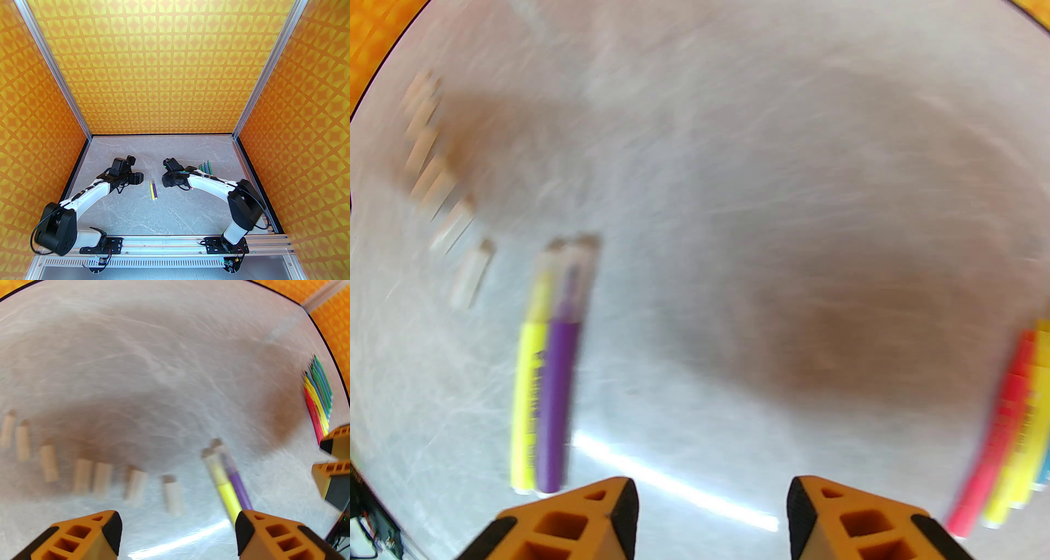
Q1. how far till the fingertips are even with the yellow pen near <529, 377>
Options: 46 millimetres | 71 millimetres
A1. 71 millimetres

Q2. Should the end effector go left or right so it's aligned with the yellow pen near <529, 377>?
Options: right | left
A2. left

